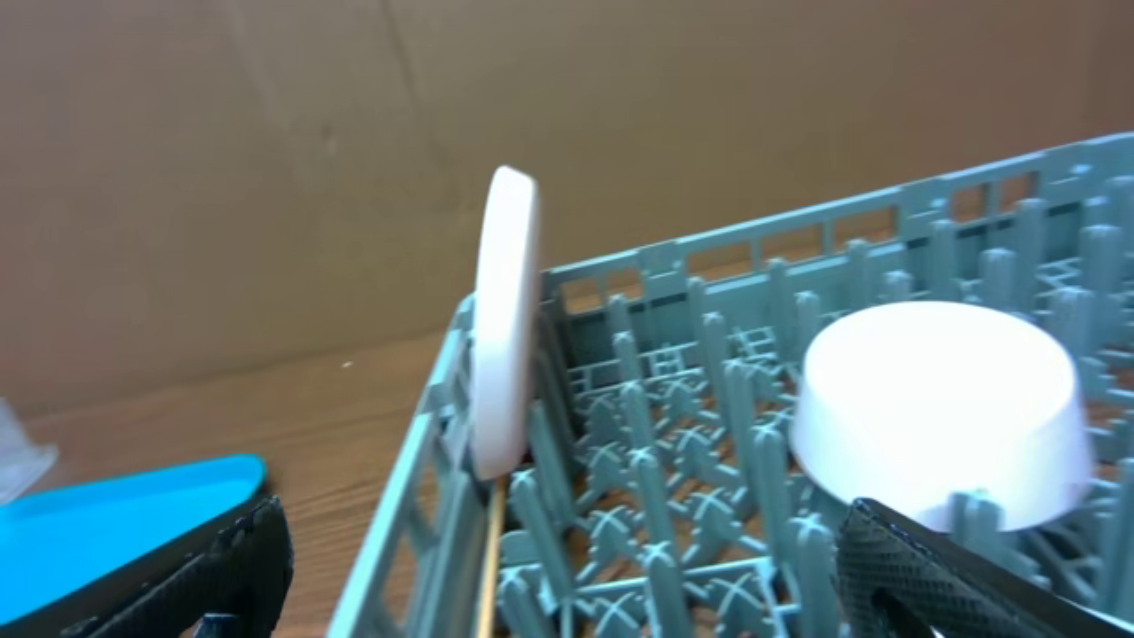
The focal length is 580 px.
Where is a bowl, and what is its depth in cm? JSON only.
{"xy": [938, 408], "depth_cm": 22.1}
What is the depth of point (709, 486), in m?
0.339
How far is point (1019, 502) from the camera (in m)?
0.212
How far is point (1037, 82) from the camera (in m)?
0.535
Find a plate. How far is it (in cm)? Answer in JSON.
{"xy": [505, 319], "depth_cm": 26.1}
